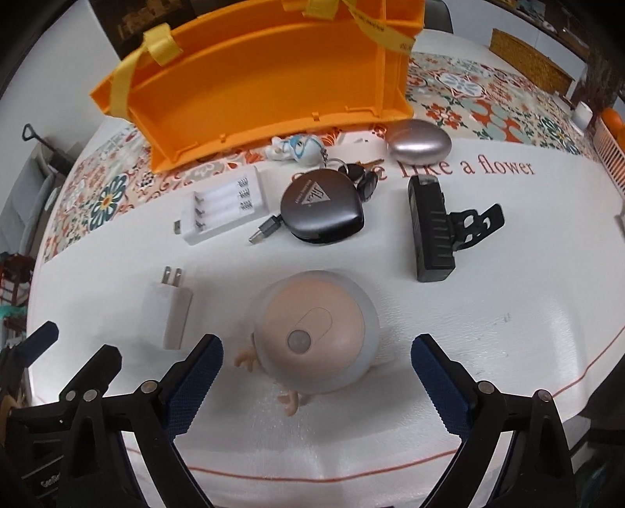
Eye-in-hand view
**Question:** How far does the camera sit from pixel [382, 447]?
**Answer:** The camera is 4.6 in from pixel [382, 447].

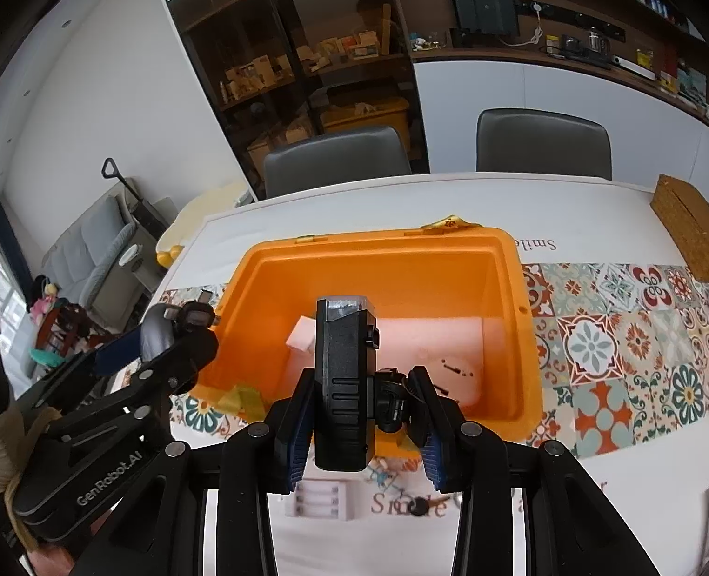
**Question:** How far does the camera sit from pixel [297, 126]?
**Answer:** The camera is 45.9 in from pixel [297, 126].

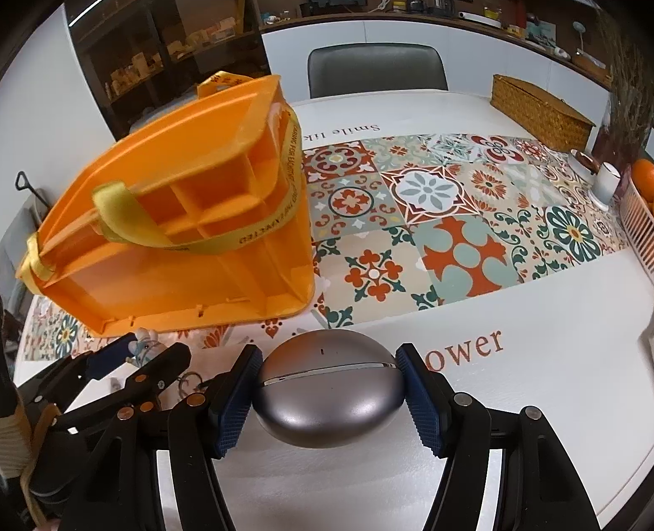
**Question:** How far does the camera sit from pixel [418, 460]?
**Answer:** The camera is 5.0 in from pixel [418, 460].

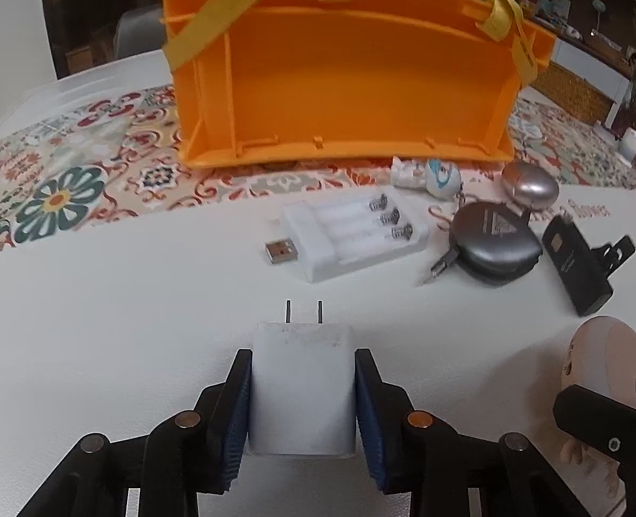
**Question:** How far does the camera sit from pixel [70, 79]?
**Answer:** The camera is 18.5 in from pixel [70, 79].

